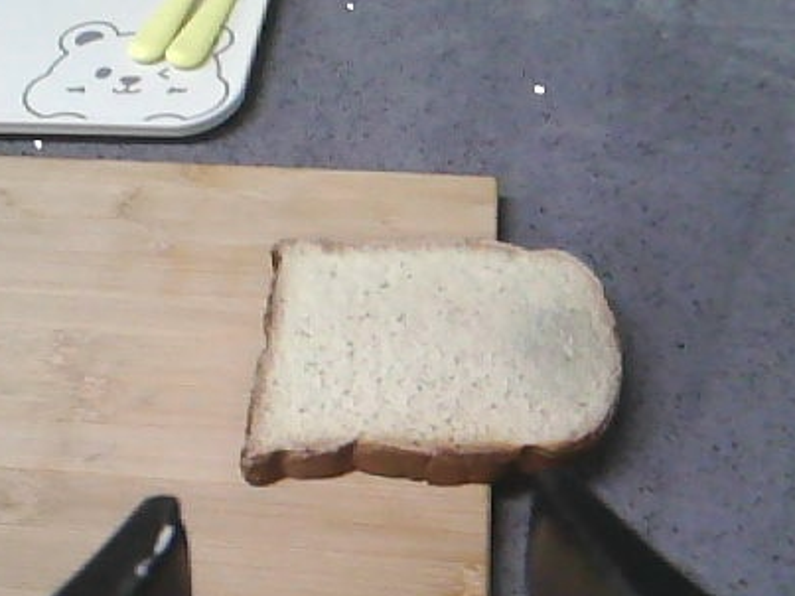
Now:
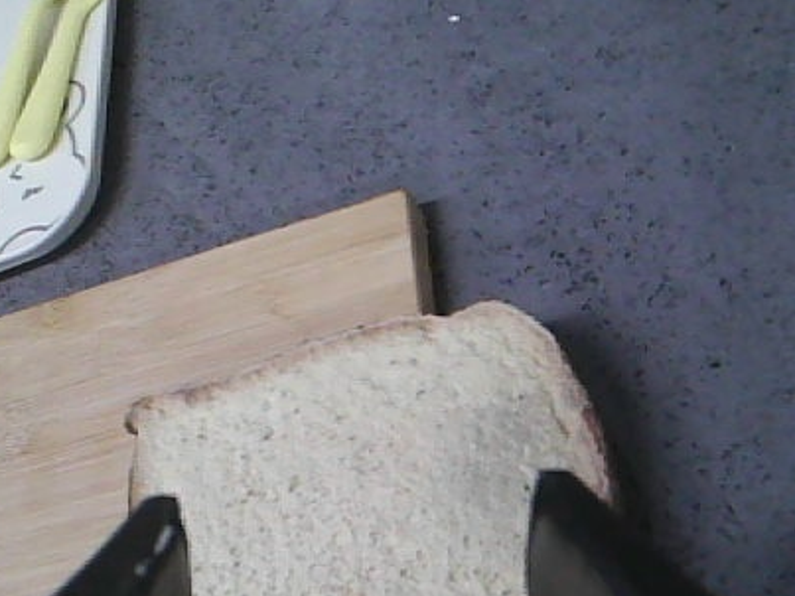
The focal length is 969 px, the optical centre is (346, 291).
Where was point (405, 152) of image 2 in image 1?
[488, 161]
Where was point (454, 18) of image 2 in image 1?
[539, 89]
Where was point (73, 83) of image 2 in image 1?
[225, 28]
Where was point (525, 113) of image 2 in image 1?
[581, 164]
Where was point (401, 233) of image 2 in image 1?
[488, 203]
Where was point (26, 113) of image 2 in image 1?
[184, 34]
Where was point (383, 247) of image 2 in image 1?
[473, 208]
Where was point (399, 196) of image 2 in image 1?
[491, 180]
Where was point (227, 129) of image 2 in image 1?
[349, 101]
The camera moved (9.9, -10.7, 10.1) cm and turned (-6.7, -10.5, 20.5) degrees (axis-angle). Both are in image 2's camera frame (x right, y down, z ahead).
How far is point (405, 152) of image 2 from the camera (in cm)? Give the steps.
Same point in image 1: (488, 161)
Lens distortion: small
With the camera's turn undone = (488, 161) rotated by (6.7, 10.5, -20.5) degrees = (599, -40)
Shift in x = 599 − 405 = 194 px
Pixels from centre = 599 − 346 = 253 px
Depth = (focal length × move right − pixels from centre × move ahead) / shift = (969 × 9.9 − 253 × 10.1) / 194 = (9593.1 − 2555.3) / 194 = 7037.8 / 194 = 36.3 cm
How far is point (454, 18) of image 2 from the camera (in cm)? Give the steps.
Same point in image 1: (539, 89)
Lens distortion: small
With the camera's turn undone = (539, 89) rotated by (6.7, 10.5, -20.5) degrees = (626, -137)
Shift in x = 626 − 454 = 172 px
Pixels from centre = 626 − 346 = 280 px
Depth = (focal length × move right − pixels from centre × move ahead) / shift = (969 × 9.9 − 280 × 10.1) / 172 = (9593.1 − 2828) / 172 = 6765.1 / 172 = 39.3 cm
